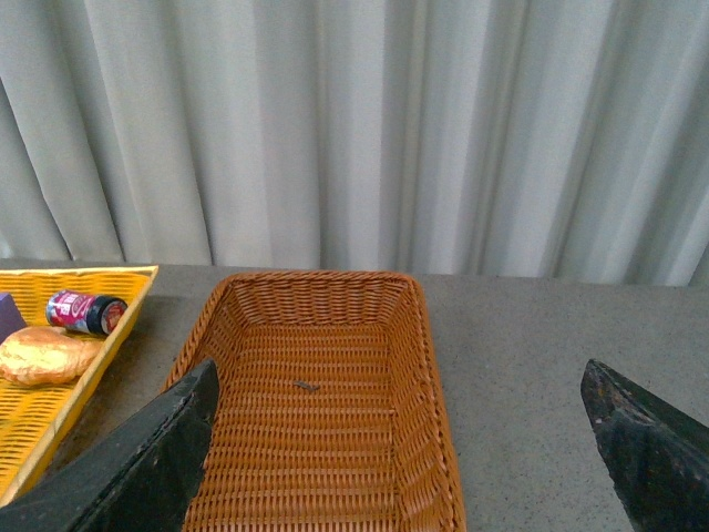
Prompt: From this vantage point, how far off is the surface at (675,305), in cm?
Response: 62.2 centimeters

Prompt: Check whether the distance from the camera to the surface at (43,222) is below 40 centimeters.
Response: No

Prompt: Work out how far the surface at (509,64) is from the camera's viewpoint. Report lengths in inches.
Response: 22.2 inches

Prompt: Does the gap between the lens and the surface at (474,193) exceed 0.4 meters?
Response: Yes

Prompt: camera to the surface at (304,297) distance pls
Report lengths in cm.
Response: 54.1 centimeters

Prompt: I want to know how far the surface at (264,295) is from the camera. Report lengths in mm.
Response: 541 millimeters

